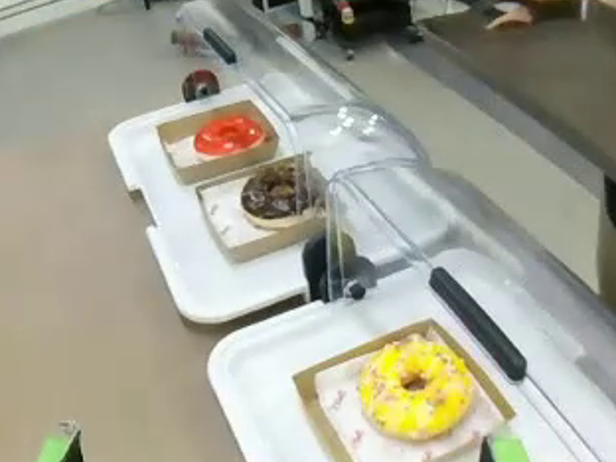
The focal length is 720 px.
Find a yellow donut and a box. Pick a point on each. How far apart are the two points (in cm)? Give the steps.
Yellow donut: pixel (415, 387), depth ~ 59.0 cm
Box: pixel (500, 413), depth ~ 55.0 cm
Gap across the image ~ 6.6 cm
Depth gap = 59.0 - 55.0 = 4.0 cm
Distance = sqrt(gap across the image**2 + depth gap**2) = sqrt(6.6**2 + 4.0**2) = 7.7 cm
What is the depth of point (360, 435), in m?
0.574
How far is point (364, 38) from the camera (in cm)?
315.8
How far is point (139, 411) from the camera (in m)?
0.644
